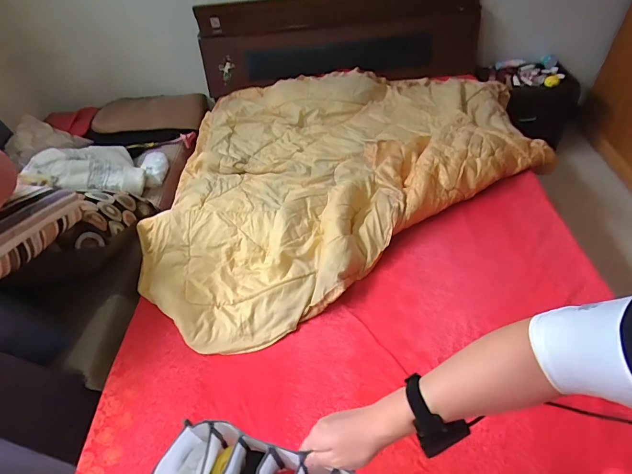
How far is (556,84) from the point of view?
2153 millimetres

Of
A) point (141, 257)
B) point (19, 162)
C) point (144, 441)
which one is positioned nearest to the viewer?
point (144, 441)

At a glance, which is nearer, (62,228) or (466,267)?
(62,228)

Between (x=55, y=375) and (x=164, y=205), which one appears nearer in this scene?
(x=55, y=375)

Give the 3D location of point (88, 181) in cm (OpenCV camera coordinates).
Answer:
(-105.9, -26.0, 173.7)

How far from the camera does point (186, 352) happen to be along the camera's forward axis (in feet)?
3.706

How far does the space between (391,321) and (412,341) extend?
0.286ft

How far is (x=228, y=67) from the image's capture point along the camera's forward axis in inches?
92.74

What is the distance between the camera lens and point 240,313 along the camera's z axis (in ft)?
3.876

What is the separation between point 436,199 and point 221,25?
188.8 centimetres

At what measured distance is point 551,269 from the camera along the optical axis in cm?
124.8

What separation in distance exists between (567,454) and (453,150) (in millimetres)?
1086

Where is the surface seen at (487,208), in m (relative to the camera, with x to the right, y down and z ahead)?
(0.658, -0.111, 1.428)

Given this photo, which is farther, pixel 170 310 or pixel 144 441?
pixel 170 310

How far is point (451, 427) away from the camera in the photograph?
478 millimetres

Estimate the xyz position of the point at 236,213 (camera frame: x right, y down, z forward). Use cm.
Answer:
(-31.7, -9.2, 148.1)

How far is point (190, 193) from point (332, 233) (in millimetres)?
699

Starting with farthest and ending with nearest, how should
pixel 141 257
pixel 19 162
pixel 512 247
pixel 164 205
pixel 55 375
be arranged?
pixel 19 162
pixel 164 205
pixel 141 257
pixel 512 247
pixel 55 375

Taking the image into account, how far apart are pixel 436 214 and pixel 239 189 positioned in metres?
0.848

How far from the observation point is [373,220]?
4.399 ft

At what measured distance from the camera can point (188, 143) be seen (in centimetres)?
221.7

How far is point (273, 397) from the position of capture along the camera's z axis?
1028 millimetres

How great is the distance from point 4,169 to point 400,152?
1.346 m
